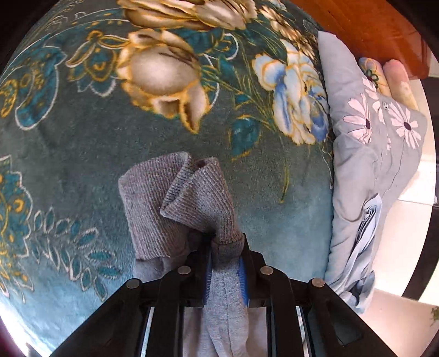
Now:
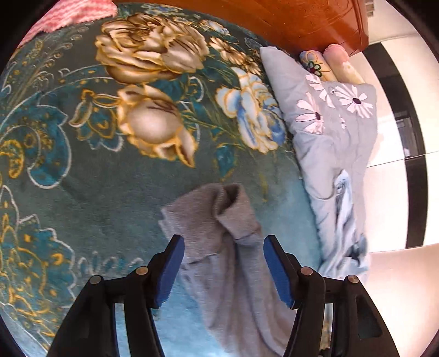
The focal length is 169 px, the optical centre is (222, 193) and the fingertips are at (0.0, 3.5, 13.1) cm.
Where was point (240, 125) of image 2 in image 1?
[275, 102]
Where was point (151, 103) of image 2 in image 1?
[165, 49]
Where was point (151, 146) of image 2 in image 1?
[148, 96]
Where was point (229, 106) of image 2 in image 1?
[267, 77]
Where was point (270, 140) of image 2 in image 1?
[309, 132]
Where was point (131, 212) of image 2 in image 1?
[98, 171]
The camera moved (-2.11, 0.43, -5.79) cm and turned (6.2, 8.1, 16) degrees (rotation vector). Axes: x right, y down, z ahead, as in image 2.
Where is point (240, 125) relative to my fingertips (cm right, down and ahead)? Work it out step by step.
Match in image 1: (275, 102)
Lens distortion: too large to triangulate
Depth by eye ~ 27.1 cm
Right of the camera ~ 3.1 cm
Down from the camera ~ -11.5 cm
Offset = (right, down, depth) - fingertips = (3.1, -11.5, 27.1) - (0.0, 3.5, 13.1) = (3.1, -15.0, 14.0) cm
Between the fingers? no
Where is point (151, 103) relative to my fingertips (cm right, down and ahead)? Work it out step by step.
Match in image 1: (165, 49)
Lens distortion: too large to triangulate
Depth by eye ~ 17.7 cm
Right of the camera ~ -8.9 cm
Down from the camera ~ -11.3 cm
Offset = (right, down, depth) - fingertips = (-8.9, -11.3, 17.7) - (0.0, 3.5, 13.1) = (-8.9, -14.8, 4.6) cm
Between the fingers? no
